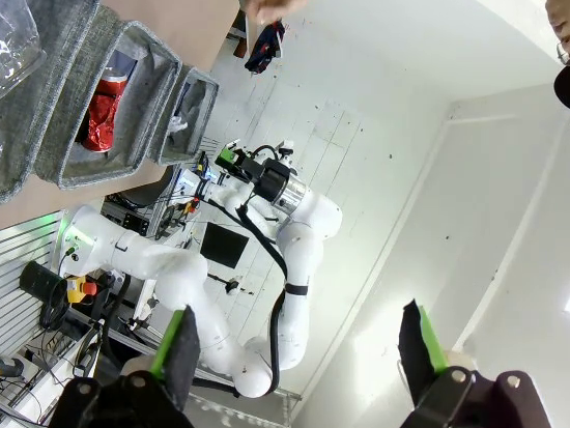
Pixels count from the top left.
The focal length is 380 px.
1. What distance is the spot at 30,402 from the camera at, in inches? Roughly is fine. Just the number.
28
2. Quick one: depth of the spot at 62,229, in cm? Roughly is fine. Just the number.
85
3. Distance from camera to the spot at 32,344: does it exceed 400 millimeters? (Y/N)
Y.
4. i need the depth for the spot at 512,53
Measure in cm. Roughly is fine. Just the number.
213
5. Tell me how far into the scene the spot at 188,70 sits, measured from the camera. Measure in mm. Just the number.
700
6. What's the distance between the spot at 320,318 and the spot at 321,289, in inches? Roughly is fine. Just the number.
13
